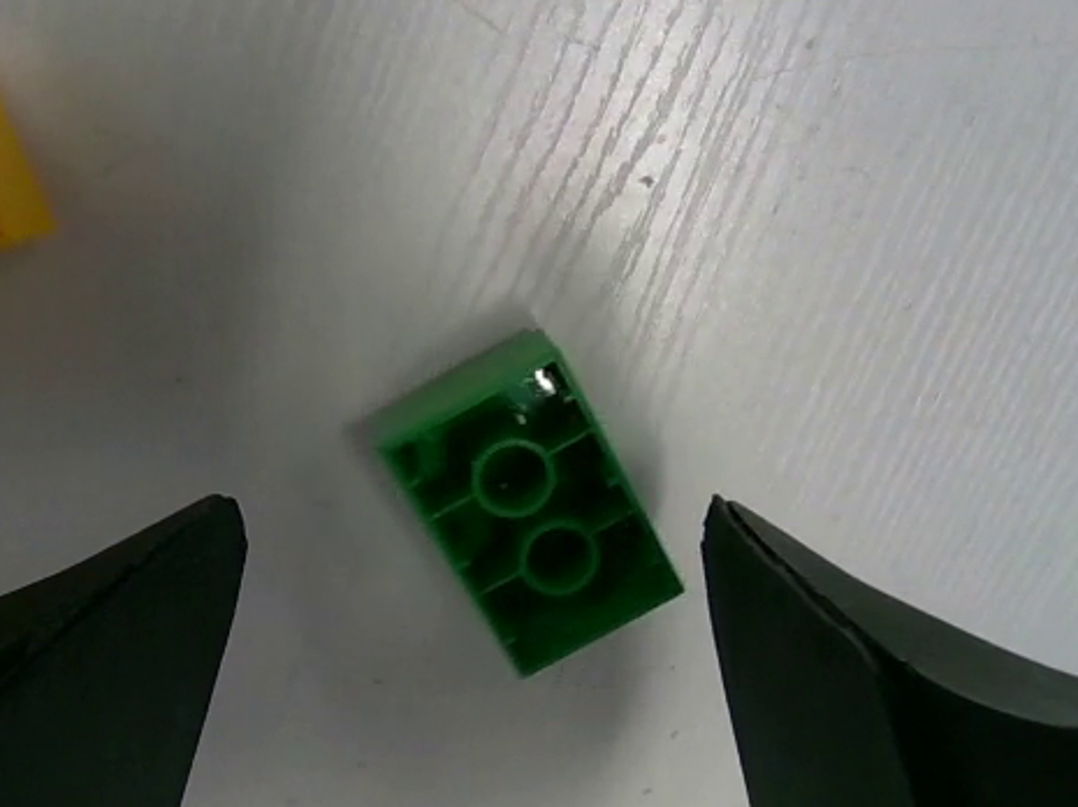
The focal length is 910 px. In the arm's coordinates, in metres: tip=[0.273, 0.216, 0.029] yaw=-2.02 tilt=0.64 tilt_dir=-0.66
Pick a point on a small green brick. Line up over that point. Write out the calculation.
Small green brick: pixel (504, 464)
Spot straight below the gripper: (470, 520)
Error right in the image ≈ 0.006 m
Error up in the image ≈ 0.009 m
Image right, in the arm's axes = (cos(yaw), sin(yaw)) = (cos(-2.02), sin(-2.02)) = (-0.434, -0.901)
Image up, in the arm's axes = (-sin(yaw), cos(yaw)) = (0.901, -0.434)
Move = error right * image right + error up * image up = 0.006 * (-0.434, -0.901) + 0.009 * (0.901, -0.434) = (0.006, -0.009) m
Target = tip + move = (0.273, 0.216) + (0.006, -0.009) = (0.279, 0.207) m
Distance to move = sqrt(0.006^2 + (-0.009)^2) = 0.011 m
Already lined up (within 0.02 m)? 0.011 < 0.02, so yes
